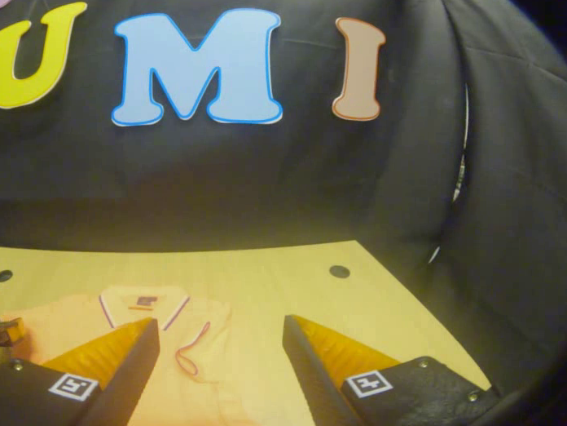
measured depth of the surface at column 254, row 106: 0.492 m
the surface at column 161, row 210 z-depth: 0.532 m
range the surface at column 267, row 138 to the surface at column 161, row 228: 0.335 m
